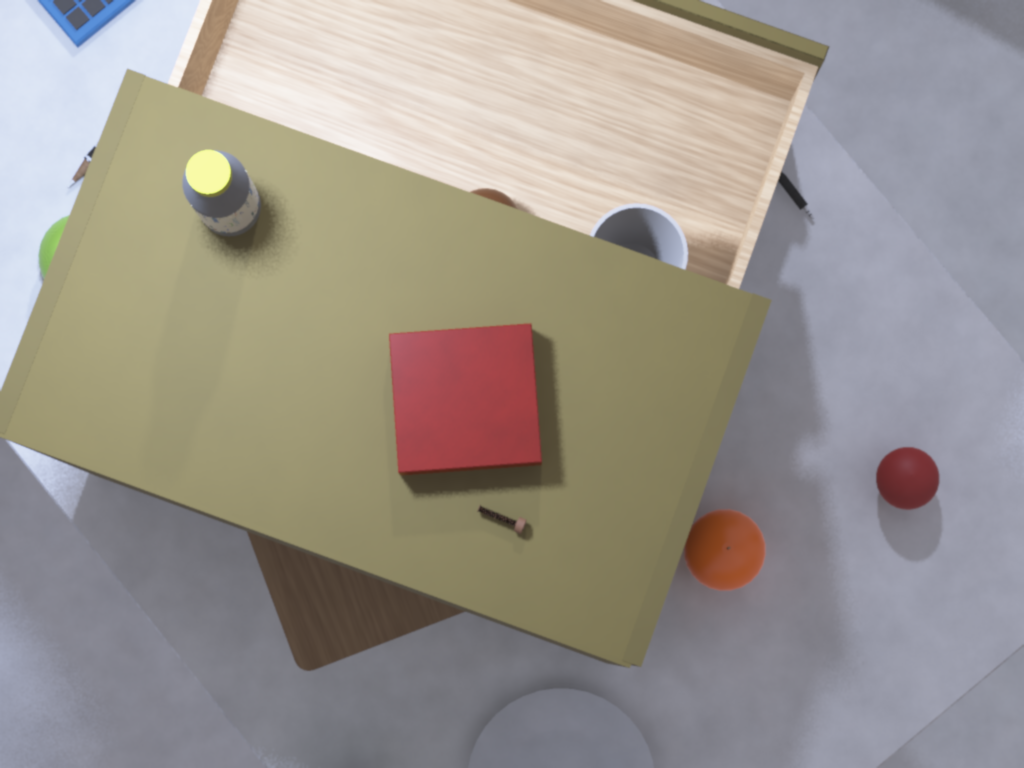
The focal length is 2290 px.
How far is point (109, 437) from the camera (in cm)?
167.4
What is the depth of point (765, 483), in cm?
208.5
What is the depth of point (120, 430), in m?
1.675
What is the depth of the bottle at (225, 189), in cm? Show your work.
Real size ≈ 4.4 cm
Edge pixels: (195, 210), (247, 175)
Size in the image = √((247 - 195)² + (210 - 175)²) = 63 px
Depth = focal length · real size / size in the image = 2290 · 4.4 / 63 = 159.9 cm
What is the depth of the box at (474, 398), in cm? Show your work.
Real size ≈ 10.3 cm
Edge pixels: (394, 404), (536, 394)
Size in the image = √((536 - 394)² + (404 - 394)²) = 142 px
Depth = focal length · real size / size in the image = 2290 · 10.3 / 142 = 166.1 cm
